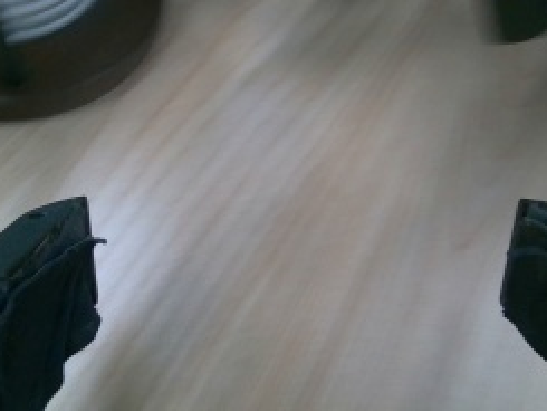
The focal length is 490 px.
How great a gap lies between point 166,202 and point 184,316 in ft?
0.123

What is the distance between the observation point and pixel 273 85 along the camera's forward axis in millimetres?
188

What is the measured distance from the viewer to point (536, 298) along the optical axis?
0.085m

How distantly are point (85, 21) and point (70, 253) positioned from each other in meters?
0.111

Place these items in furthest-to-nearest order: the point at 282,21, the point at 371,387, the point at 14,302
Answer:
1. the point at 282,21
2. the point at 371,387
3. the point at 14,302

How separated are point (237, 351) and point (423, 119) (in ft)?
0.399

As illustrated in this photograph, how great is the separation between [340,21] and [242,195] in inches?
3.96

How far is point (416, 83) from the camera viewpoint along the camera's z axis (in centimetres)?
21.0

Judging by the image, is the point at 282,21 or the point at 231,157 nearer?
the point at 231,157

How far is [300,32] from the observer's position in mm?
205

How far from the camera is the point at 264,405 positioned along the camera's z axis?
0.136 m

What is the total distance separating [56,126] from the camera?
156 mm

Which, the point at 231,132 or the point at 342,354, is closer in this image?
the point at 342,354

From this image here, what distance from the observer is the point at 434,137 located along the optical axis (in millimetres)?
198

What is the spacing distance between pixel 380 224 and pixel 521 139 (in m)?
0.085

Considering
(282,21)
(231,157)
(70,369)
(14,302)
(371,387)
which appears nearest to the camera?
(14,302)

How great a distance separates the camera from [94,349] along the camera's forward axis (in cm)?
13.0

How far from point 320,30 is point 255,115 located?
57mm

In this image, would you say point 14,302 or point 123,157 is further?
point 123,157

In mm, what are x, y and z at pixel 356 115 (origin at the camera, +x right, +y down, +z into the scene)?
(32, -35, 193)

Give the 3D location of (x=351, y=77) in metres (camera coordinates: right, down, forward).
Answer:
(0.032, -0.053, 0.201)

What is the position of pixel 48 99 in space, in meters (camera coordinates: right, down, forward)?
(-0.071, -0.033, 0.149)

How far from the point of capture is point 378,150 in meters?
0.188
